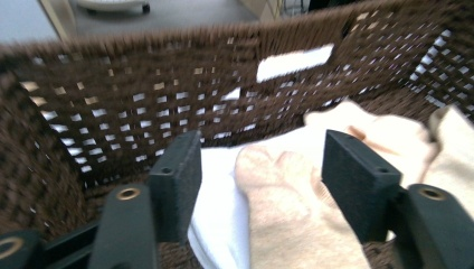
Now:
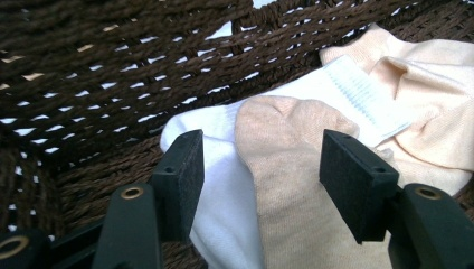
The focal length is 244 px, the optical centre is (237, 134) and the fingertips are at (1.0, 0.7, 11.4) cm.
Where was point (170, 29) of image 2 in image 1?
[198, 91]
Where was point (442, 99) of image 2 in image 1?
[390, 158]
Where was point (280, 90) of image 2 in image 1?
[271, 141]
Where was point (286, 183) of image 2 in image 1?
[271, 208]
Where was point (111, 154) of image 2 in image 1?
[130, 177]
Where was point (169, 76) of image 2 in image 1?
[189, 123]
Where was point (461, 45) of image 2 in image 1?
[410, 121]
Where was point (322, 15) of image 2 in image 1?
[306, 90]
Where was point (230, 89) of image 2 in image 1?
[232, 136]
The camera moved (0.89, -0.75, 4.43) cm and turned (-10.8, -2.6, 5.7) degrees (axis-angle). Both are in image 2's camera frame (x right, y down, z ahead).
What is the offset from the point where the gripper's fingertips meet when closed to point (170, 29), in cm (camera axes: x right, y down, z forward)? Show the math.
Match in image 1: (198, 91)
Lens distortion: small
Without the rotation = (198, 91) rotated by (10.8, 2.6, -5.7) degrees = (201, 46)
Disparity in x = 201 − 170 = 31 px
Pixels from centre = 201 − 237 = -36 px
Depth = (focal length × move right − pixels from centre × move ahead) ÷ disparity = (244 × 0.89 − (-36) × 4.43) ÷ 31 = (217.16 − (-159.48)) ÷ 31 = 376.64 ÷ 31 = 12.1 cm
Right of the camera = (x − centre x) × depth ÷ focal length = (170 − 237) × 12.1 ÷ 244 = -3.3 cm
Down from the camera = (y − centre y) × depth ÷ focal length = (29 − 134) × 12.1 ÷ 244 = -5.2 cm
From the fingertips = (right, down, depth) − fingertips = (-3.3, -5.2, 12.1) − (1.0, 0.7, 11.4) = (-4.3, -5.9, 0.7) cm
Between the fingers? no
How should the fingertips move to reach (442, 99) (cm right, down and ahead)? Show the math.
Match in image 1: (390, 158)
Lens distortion: small
Without the rotation = (390, 158) rotated by (10.8, 2.6, -5.7) degrees = (406, 95)
Disparity in x = 406 − 442 = -36 px
Pixels from centre = 406 − 237 = 169 px
Depth = (focal length × move right − pixels from centre × move ahead) ÷ disparity = (244 × 0.89 − 169 × 4.43) ÷ (-36) = (217.16 − 748.67) ÷ (-36) = -531.51 ÷ (-36) = 14.8 cm
Right of the camera ≈ 12.6 cm
Down from the camera ≈ -2.2 cm
From the fingertips = (right, down, depth) − fingertips = (12.6, -2.2, 14.8) − (1.0, 0.7, 11.4) = (11.6, -2.9, 3.4) cm
Between the fingers? no
